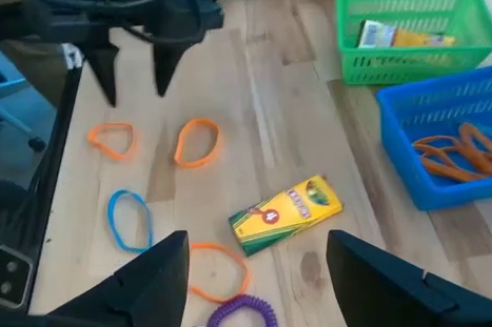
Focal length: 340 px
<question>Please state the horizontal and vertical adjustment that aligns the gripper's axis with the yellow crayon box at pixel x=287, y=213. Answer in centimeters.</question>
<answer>The in-plane displacement from the gripper axis to the yellow crayon box at pixel x=287, y=213 amounts to 3.8 centimeters to the right and 7.6 centimeters down.</answer>
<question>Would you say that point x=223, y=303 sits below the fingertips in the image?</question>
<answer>Yep.</answer>
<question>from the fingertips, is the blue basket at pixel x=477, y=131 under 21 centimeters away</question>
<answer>Nope</answer>
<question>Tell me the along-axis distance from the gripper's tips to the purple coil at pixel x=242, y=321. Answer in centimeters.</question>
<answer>Measured along the approach axis, the fingertips are short of the purple coil at pixel x=242, y=321 by 11.9 centimeters.</answer>
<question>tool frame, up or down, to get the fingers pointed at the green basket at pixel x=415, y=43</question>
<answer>In the gripper's own frame, the vertical direction toward the green basket at pixel x=415, y=43 is up.</answer>
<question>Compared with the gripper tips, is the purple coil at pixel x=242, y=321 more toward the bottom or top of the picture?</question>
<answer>The purple coil at pixel x=242, y=321 is closer to the bottom edge than the gripper tips.</answer>
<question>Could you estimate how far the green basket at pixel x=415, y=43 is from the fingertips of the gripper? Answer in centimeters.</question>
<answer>Right now, the green basket at pixel x=415, y=43 is 36.6 centimeters from the gripper tips.</answer>
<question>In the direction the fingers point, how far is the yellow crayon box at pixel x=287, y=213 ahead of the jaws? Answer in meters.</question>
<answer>The remaining forward travel before the fingers are even with the yellow crayon box at pixel x=287, y=213 is 0.178 meters.</answer>
